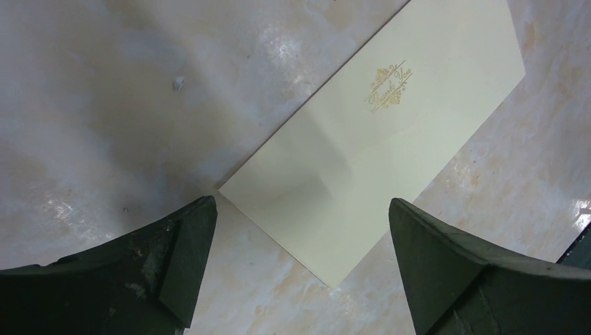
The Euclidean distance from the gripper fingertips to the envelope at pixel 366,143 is 6.2 centimeters.
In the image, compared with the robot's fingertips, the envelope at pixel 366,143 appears higher.
